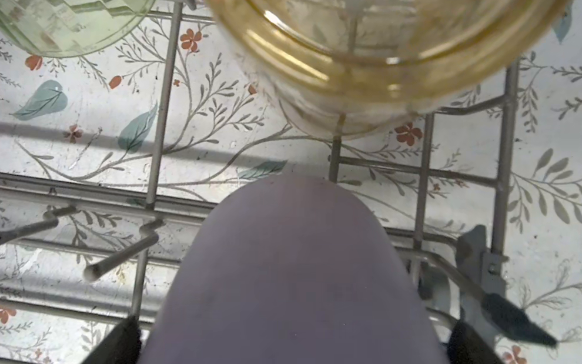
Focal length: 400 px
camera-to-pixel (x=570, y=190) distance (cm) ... 22
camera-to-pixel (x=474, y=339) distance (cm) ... 10
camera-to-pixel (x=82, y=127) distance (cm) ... 23
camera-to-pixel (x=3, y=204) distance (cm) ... 24
